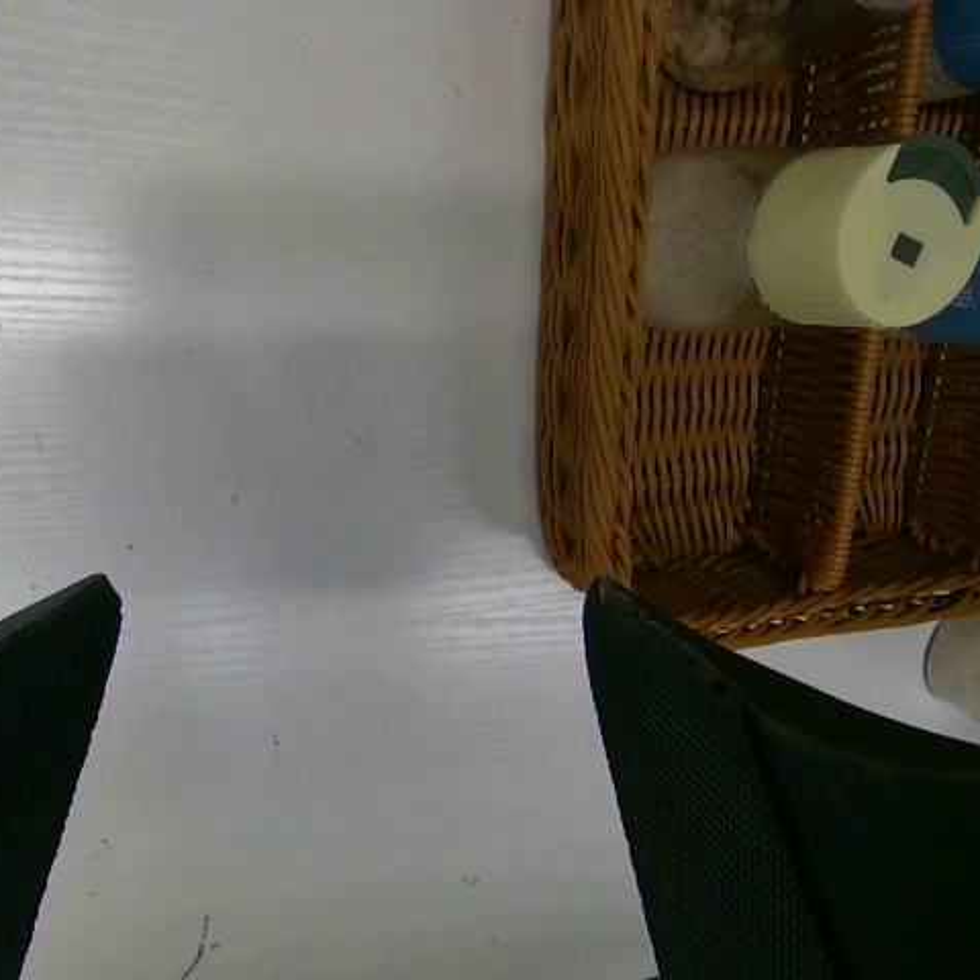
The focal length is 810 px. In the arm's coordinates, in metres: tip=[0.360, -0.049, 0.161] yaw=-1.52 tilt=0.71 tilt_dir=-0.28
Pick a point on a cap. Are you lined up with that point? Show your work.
Cap: pixel (870, 233)
Where the gripper would land, going straight down: (253, 455)
Offset right in the picture ≈ 0.140 m
Offset up in the picture ≈ 0.071 m
Picture right, in the arm's axes = (cos(yaw), sin(yaw)) = (cos(-1.52), sin(-1.52)) = (0.051, -0.999)
Picture up, in the arm's axes = (-sin(yaw), cos(yaw)) = (0.999, 0.051)
Move = offset right × picture right + offset up × picture up = 0.140 × (0.051, -0.999) + 0.071 × (0.999, 0.051) = (0.078, -0.136) m
Target = tip + move = (0.360, -0.049) + (0.078, -0.136) = (0.438, -0.185) m
Distance to move = √(0.078² + (-0.136)²) = 0.157 m
Lined up (within 0.02 m)? 0.157 ≥ 0.02, so no
